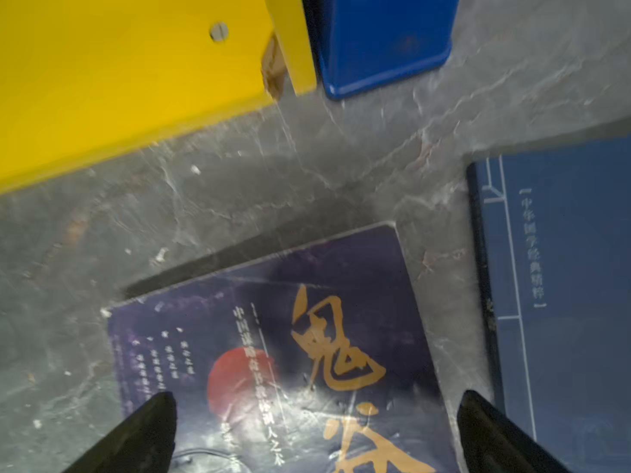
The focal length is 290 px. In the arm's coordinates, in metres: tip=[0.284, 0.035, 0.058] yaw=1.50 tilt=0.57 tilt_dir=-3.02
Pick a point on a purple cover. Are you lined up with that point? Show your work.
Purple cover: pixel (285, 345)
Where the gripper would land: (327, 384)
Offset right in the image ~ -0.018 m
Offset up in the image ~ 0.015 m
Image right, in the arm's axes = (cos(yaw), sin(yaw)) = (cos(1.50), sin(1.50)) = (0.071, 0.997)
Image up, in the arm's axes = (-sin(yaw), cos(yaw)) = (-0.997, 0.071)
Move = offset right * image right + offset up * image up = -0.018 * (0.071, 0.997) + 0.015 * (-0.997, 0.071) = (-0.016, -0.017) m
Target = tip + move = (0.284, 0.035) + (-0.016, -0.017) = (0.268, 0.018) m
Distance to move = sqrt((-0.016)**2 + (-0.017)**2) = 0.023 m
Lined up (within 0.02 m)? 0.023 >= 0.02, so no
